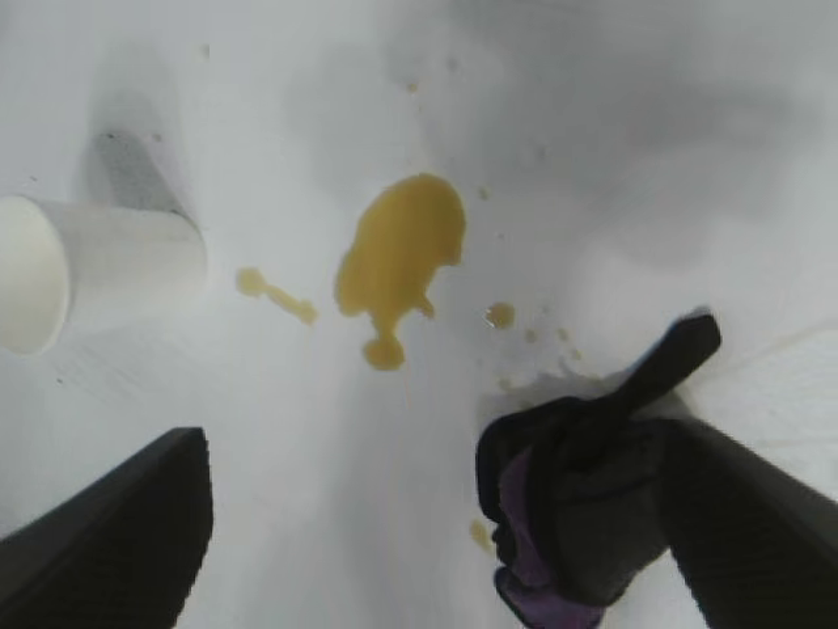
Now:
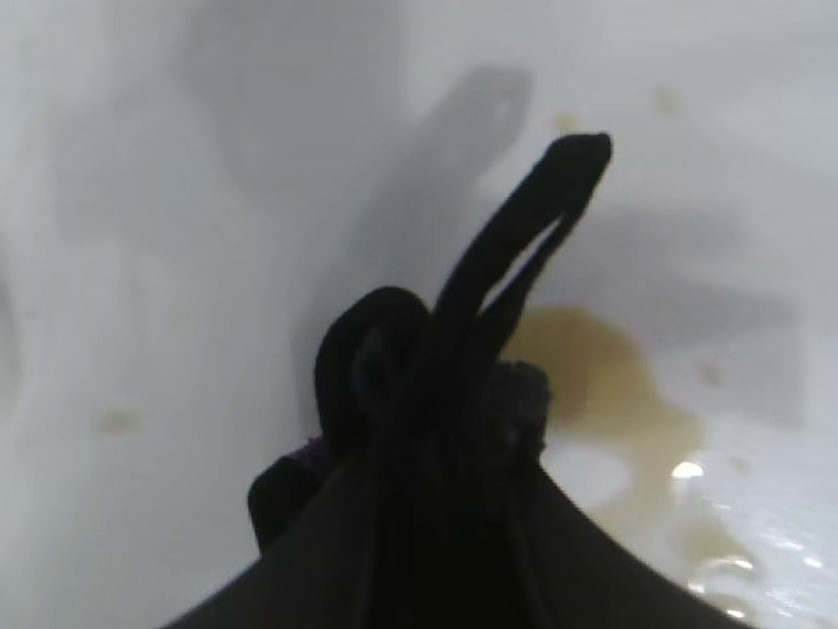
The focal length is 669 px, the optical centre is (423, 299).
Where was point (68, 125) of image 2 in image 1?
[198, 137]
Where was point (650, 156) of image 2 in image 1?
[430, 91]
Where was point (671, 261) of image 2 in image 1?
[448, 141]
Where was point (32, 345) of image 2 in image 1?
[200, 245]
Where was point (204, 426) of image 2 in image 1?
[271, 269]
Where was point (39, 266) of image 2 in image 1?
[197, 207]
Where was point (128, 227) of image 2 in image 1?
[228, 179]
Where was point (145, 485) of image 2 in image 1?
[253, 303]
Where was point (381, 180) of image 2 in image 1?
[322, 131]
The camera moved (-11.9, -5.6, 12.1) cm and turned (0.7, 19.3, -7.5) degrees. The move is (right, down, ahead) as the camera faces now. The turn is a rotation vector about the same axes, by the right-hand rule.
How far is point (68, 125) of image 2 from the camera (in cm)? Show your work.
Same point in image 1: (198, 137)
Lens distortion: small
With the camera's turn undone = (198, 137) rotated by (-0.7, -19.3, 7.5) degrees = (-66, 65)
Disparity in x = -66 - 68 = -134 px
Pixels from centre = -66 - 423 = -489 px
Depth = (focal length * move right - pixels from centre * move ahead) / disparity = (669 * (-11.9) - (-489) * 12.1) / (-134) = (-7961.1 - (-5916.9)) / (-134) = -2044.2 / (-134) = 15.3 cm
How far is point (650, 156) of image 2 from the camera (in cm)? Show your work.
Same point in image 1: (430, 91)
Lens distortion: small
With the camera's turn undone = (430, 91) rotated by (-0.7, -19.3, 7.5) degrees = (226, 78)
Disparity in x = 226 - 650 = -424 px
Pixels from centre = 226 - 423 = -197 px
Depth = (focal length * move right - pixels from centre * move ahead) / disparity = (669 * (-11.9) - (-197) * 12.1) / (-424) = (-7961.1 - (-2383.7)) / (-424) = -5577.4 / (-424) = 13.2 cm
